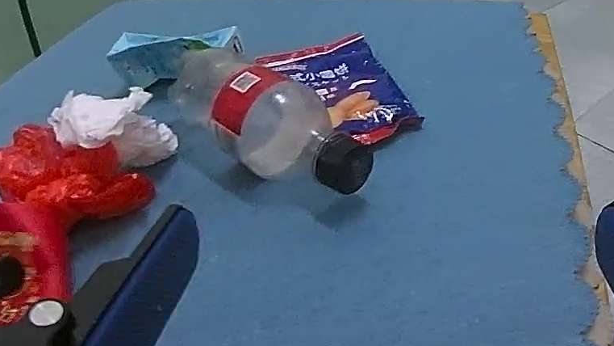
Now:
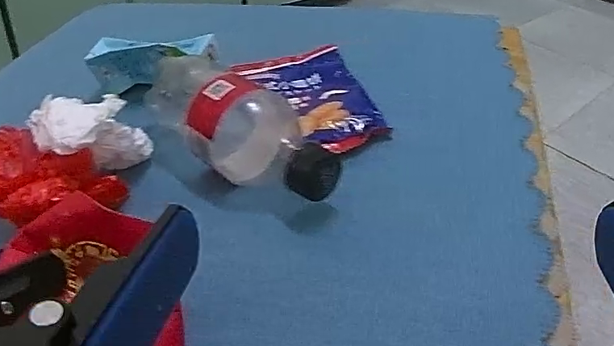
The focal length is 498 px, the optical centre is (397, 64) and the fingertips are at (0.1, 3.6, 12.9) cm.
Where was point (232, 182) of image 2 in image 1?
[260, 176]
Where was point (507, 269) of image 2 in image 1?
[541, 261]
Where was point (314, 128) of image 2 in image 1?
[343, 120]
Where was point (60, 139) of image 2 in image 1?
[85, 133]
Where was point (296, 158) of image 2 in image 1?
[325, 151]
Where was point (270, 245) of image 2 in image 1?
[299, 240]
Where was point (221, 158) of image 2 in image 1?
[249, 152]
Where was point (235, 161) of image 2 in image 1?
[264, 155]
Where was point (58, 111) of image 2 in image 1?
[81, 106]
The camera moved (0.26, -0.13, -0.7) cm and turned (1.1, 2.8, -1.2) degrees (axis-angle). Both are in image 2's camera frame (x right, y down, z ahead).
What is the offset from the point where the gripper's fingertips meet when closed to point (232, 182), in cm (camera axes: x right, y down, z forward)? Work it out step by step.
Same point in image 1: (260, 176)
Lens distortion: small
With the camera's turn undone = (260, 176) rotated by (-1.1, -2.8, 1.2) degrees = (230, 185)
Shift in y = 185 - 182 = 3 px, too small to triangulate
Depth: about 27.1 cm
Right of the camera: about -9.5 cm
Down from the camera: about 6.8 cm
From the fingertips = (right, down, depth) - fingertips = (-9.5, 6.8, 27.1) - (0.1, 3.6, 12.9) = (-9.6, 3.2, 14.2) cm
Between the fingers? no
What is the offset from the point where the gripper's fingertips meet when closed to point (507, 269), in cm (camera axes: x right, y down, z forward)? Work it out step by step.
Same point in image 1: (541, 261)
Lens distortion: too large to triangulate
Depth: about 22.7 cm
Right of the camera: about 5.5 cm
Down from the camera: about 10.1 cm
From the fingertips = (right, down, depth) - fingertips = (5.5, 10.1, 22.7) - (0.1, 3.6, 12.9) = (5.4, 6.5, 9.8) cm
Between the fingers? no
